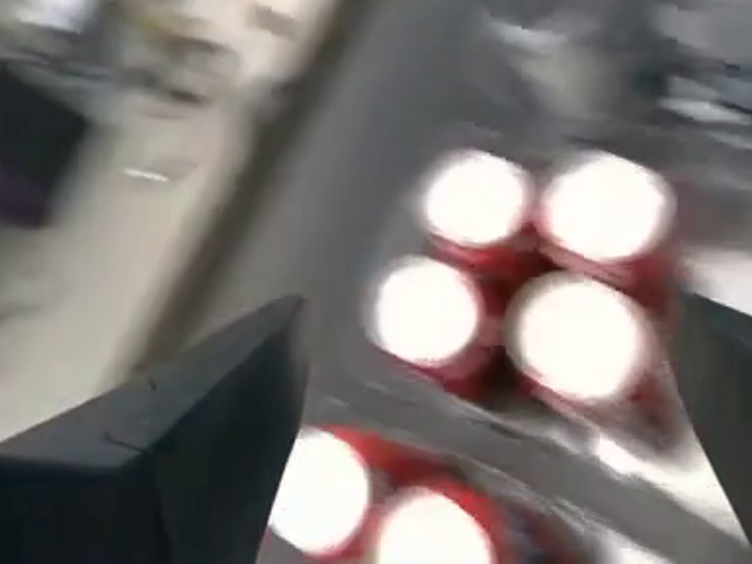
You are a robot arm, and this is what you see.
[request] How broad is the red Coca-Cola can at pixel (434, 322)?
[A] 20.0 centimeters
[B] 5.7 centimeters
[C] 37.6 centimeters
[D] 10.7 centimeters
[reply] B
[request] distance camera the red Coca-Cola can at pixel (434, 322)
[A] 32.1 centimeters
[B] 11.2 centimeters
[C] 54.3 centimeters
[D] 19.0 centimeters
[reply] A
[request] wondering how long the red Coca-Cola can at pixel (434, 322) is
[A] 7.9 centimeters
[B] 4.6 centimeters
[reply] A
